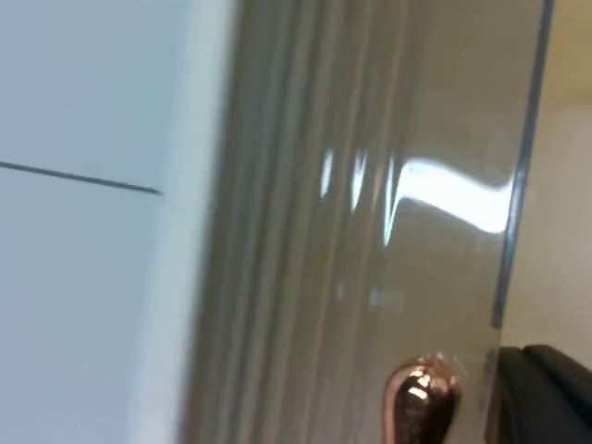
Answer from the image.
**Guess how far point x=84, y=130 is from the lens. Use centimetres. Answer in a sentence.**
The depth is 31.4 cm.

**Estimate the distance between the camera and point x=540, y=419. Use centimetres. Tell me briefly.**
11.1 cm from the camera.

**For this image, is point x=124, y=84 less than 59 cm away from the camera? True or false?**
True

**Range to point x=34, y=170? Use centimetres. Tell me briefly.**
Roughly 31.5 cm.

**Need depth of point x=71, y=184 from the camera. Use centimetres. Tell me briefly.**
About 32.7 cm.

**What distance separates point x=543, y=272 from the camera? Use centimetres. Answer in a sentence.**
I'd estimate 34.6 cm.

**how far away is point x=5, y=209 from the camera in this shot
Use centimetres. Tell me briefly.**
Roughly 31.2 cm from the viewpoint.

